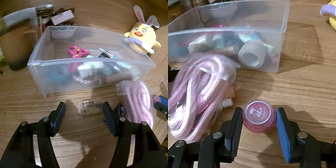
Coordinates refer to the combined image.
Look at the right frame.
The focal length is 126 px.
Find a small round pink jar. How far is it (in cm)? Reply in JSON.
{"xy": [258, 118], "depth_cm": 11.7}
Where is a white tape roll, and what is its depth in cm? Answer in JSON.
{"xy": [251, 56], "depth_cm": 17.7}
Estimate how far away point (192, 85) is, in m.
0.136
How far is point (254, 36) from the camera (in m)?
0.148
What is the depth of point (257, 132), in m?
0.120
